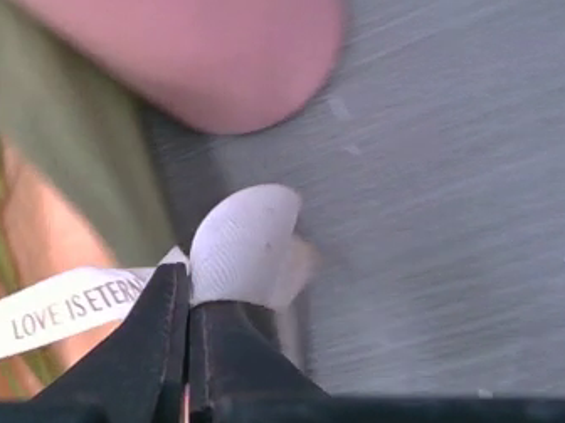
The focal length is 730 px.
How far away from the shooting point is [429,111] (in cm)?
39.9

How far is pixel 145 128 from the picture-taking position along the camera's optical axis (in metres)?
0.446

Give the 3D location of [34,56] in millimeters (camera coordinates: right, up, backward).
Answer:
(-105, 66, -295)

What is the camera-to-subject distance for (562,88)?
382 millimetres

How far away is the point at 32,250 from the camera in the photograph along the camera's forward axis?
45.8cm

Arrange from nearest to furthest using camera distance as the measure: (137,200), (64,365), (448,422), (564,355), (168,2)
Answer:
(448,422)
(168,2)
(137,200)
(564,355)
(64,365)

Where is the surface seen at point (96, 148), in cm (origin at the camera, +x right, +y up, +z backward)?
(-8.2, 2.8, -31.3)

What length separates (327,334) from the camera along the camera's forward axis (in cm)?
39.7

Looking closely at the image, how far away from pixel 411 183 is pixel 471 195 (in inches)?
1.23

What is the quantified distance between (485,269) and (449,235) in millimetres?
24

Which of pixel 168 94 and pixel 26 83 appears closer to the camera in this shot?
pixel 26 83

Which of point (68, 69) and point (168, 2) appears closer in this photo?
point (168, 2)

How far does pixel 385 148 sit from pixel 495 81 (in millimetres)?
65

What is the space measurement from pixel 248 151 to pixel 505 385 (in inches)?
7.26

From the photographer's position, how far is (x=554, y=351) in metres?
0.365

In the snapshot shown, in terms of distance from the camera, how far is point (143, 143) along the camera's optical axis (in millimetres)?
384

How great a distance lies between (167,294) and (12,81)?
196 mm

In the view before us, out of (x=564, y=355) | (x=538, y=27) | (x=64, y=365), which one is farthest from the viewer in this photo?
(x=64, y=365)

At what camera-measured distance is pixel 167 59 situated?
0.315m

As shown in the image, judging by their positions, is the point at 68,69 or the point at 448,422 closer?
the point at 448,422

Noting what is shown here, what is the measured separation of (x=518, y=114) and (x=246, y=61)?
146mm

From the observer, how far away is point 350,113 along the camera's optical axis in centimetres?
41.1

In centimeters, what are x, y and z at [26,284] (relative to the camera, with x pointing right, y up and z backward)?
(-16.6, -4.7, -45.5)
